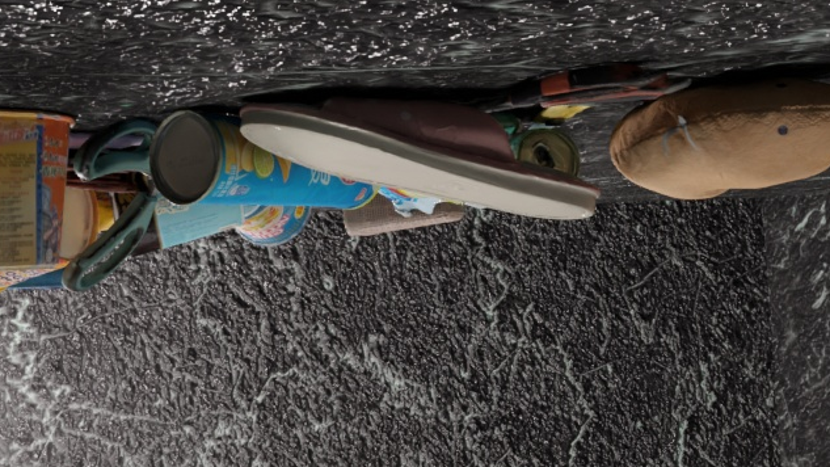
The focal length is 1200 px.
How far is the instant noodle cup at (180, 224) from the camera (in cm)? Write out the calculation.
Edge pixels: (111, 205), (246, 214)
Actual span across the line of sight ≈ 12.9 cm
Span in the image = √((246 - 111)² + (214 - 205)²) = 135 px
Distance from the camera = focal length × actual span / span in the image = 1200 × 12.9 / 135 = 114.7 cm
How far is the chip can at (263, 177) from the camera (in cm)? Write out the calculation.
Edge pixels: (150, 178), (374, 187)
Actual span across the line of sight ≈ 17.5 cm
Span in the image = √((374 - 150)² + (187 - 178)²) = 224 px
Distance from the camera = focal length × actual span / span in the image = 1200 × 17.5 / 224 = 93.8 cm
